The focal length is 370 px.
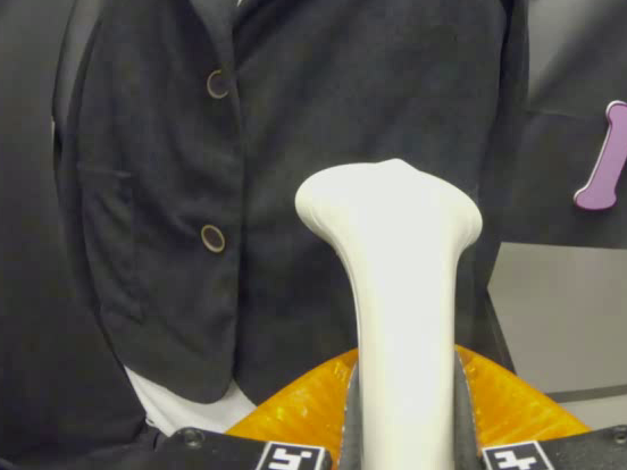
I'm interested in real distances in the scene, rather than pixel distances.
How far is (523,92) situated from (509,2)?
0.089m

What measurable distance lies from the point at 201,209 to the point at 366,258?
6.70 inches

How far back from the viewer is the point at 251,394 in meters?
0.303

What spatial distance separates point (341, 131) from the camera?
240mm

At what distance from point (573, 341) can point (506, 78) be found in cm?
24.4

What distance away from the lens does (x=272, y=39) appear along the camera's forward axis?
9.10 inches

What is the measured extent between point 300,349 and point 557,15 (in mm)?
853

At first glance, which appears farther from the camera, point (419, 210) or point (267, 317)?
point (267, 317)

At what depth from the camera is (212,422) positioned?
33.5 cm

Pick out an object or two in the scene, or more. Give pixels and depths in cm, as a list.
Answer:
- white plastic garment steamer (394,299): 12.4 cm
- dark woollen jacket (348,128): 23.9 cm

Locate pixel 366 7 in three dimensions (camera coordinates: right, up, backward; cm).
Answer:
(2.6, 18.9, -21.6)

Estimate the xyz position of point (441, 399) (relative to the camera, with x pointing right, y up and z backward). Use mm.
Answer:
(36, -60, -99)

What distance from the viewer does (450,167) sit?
23.1cm

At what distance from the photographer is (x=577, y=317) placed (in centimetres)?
25.0

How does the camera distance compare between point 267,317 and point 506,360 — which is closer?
point 506,360

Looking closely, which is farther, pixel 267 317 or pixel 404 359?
pixel 267 317

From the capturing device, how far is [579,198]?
0.658 metres

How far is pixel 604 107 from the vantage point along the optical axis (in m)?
0.560
